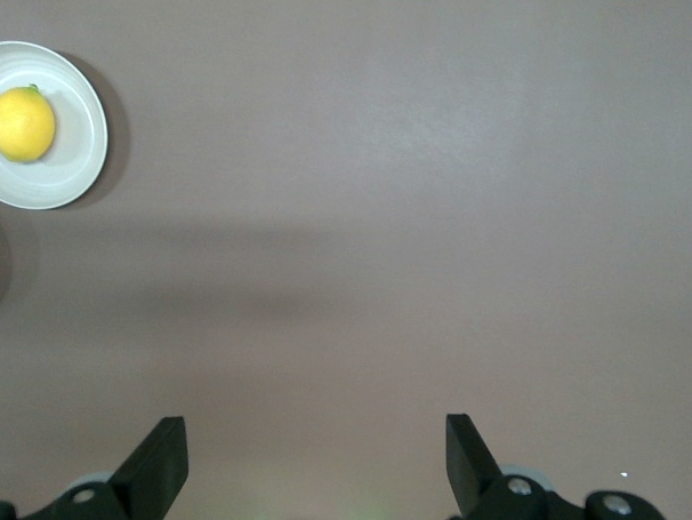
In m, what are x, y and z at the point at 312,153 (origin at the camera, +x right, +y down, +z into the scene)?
(-0.041, -0.130, 0.540)

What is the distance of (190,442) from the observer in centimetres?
61.4

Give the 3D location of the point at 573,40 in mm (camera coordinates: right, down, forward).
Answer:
(266, -256, 511)

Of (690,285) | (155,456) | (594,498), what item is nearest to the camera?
(594,498)

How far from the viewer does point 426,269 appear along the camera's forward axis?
56.7cm

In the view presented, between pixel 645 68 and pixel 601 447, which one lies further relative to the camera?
pixel 601 447

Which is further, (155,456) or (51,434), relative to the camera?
(51,434)

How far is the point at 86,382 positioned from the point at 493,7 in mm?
704

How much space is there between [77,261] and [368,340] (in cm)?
39.2

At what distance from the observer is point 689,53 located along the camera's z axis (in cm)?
51.3

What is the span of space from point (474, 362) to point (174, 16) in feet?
1.867

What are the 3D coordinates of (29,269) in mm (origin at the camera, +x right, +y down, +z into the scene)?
(-412, 12, 570)

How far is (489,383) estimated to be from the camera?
0.597 meters

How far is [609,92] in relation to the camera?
0.522 meters

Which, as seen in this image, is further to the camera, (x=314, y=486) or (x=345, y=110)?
(x=314, y=486)

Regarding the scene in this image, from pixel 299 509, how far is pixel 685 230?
0.643 metres

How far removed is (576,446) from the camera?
2.013 ft

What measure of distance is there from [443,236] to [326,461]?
35.4cm

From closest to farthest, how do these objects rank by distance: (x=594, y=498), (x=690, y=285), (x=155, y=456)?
(x=594, y=498)
(x=155, y=456)
(x=690, y=285)

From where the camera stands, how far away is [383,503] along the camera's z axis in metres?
0.632

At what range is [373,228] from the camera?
21.98 inches

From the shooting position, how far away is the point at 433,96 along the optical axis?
0.526 m

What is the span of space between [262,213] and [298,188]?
56 millimetres
